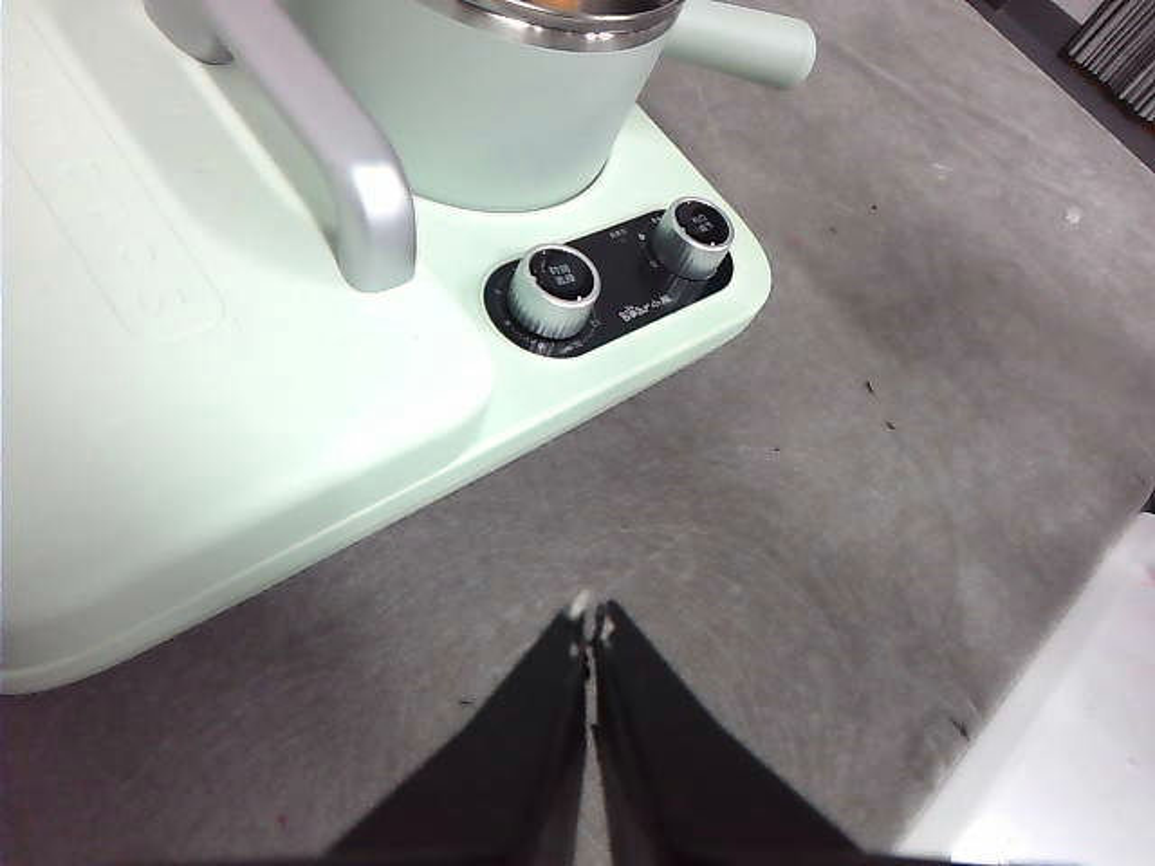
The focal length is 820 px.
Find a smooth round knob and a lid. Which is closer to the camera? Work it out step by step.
Smooth round knob: pixel (554, 287), depth ~ 31.0 cm
Lid: pixel (544, 27), depth ~ 28.0 cm
Comparison: 28.0 < 31.0
Closer: lid
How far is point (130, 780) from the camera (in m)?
0.25
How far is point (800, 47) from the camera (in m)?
0.39
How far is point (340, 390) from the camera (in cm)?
24.0
